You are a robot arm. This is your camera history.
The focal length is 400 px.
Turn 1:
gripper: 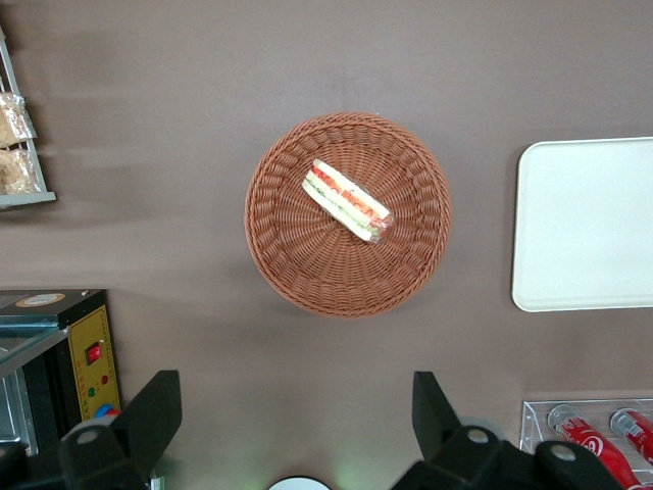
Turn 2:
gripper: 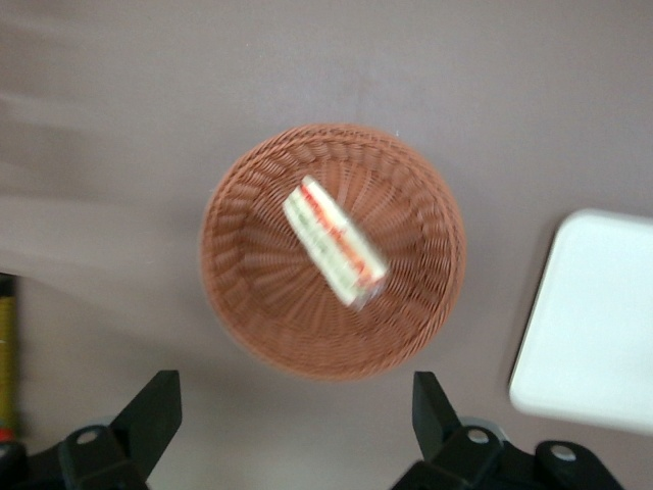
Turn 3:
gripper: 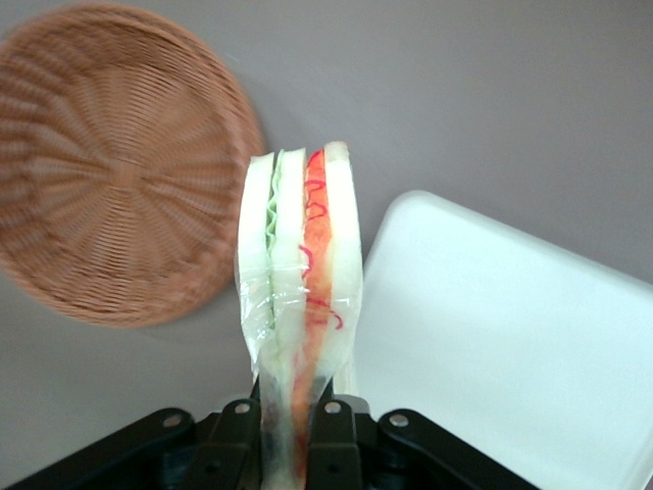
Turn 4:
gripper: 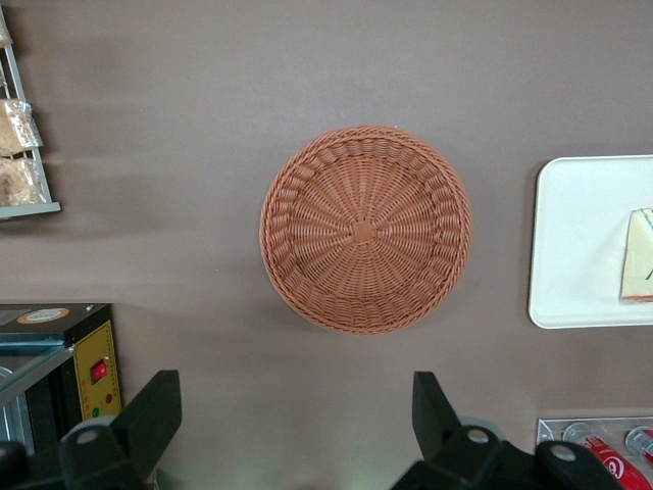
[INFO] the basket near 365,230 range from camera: 587 mm.
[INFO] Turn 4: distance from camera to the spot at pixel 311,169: 557 mm.
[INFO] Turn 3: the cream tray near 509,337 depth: 425 mm.
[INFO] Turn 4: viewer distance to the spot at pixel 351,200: 579 mm.
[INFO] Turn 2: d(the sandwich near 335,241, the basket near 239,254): 146 mm.
